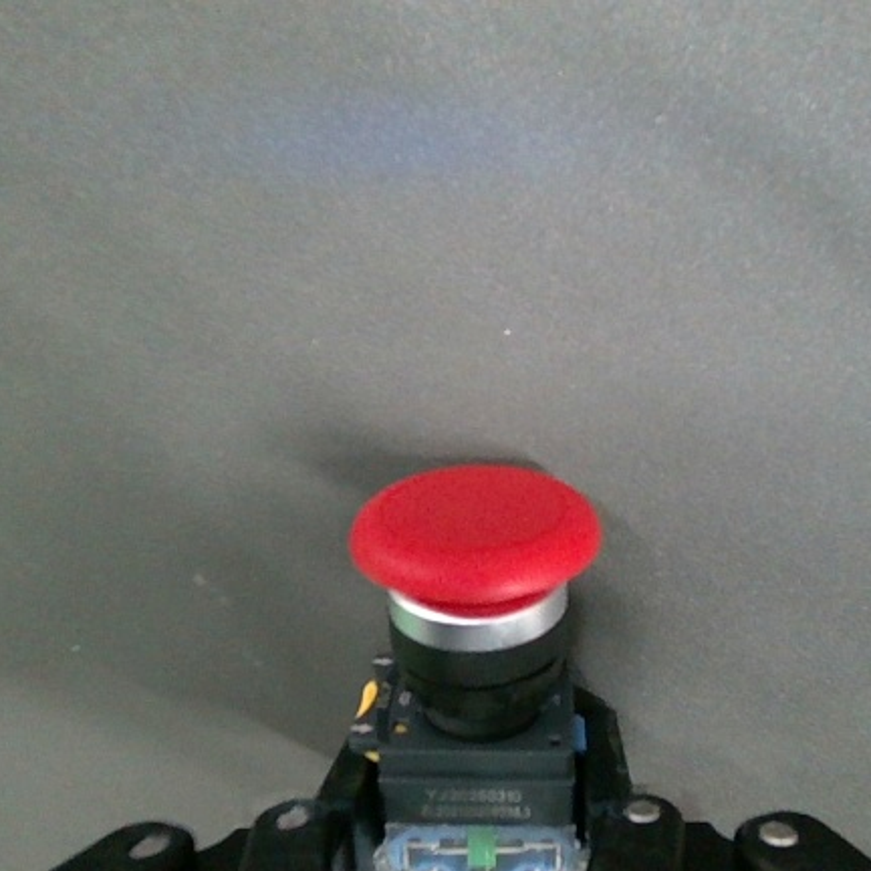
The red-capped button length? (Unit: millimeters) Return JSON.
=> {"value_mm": 40}
